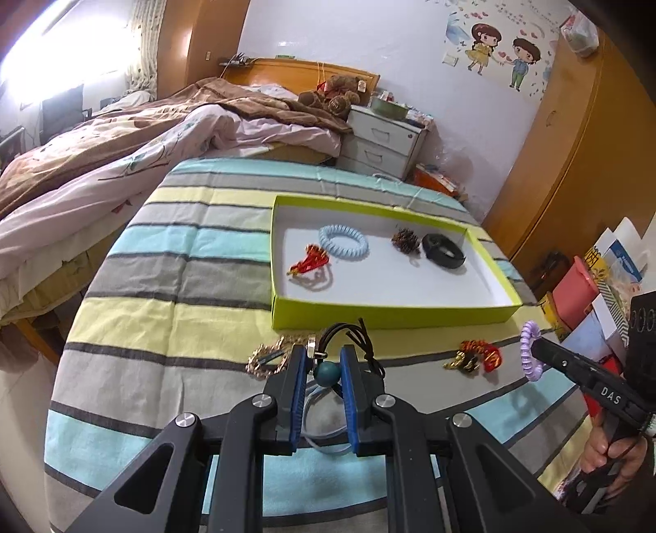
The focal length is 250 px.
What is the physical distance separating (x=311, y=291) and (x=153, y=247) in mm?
162

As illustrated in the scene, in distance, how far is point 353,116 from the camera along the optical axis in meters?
1.114

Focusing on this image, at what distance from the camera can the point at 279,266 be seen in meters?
0.227

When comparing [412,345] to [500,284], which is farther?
[500,284]

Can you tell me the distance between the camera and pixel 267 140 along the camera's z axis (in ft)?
2.774

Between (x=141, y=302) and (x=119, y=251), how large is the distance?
0.272 ft

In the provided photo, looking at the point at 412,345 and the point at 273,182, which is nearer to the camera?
the point at 412,345

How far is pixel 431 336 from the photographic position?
214 millimetres

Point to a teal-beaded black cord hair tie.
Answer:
(327, 371)

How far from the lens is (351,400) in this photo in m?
0.079

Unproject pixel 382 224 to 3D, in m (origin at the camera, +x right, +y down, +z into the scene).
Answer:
(0.072, -0.079, 0.306)

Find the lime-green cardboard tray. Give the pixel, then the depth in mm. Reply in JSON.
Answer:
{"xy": [394, 316], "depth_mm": 190}

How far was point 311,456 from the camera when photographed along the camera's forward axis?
126 millimetres

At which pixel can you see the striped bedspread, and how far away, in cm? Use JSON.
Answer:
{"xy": [172, 324], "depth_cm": 15.9}

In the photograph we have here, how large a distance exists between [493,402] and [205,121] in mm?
848

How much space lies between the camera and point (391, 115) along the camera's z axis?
1.059 m

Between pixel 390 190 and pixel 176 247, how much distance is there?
0.368 meters

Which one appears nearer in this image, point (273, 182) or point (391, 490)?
point (391, 490)

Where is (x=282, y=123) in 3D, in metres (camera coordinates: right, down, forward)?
(-0.187, -0.716, 0.924)

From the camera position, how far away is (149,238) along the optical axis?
210mm
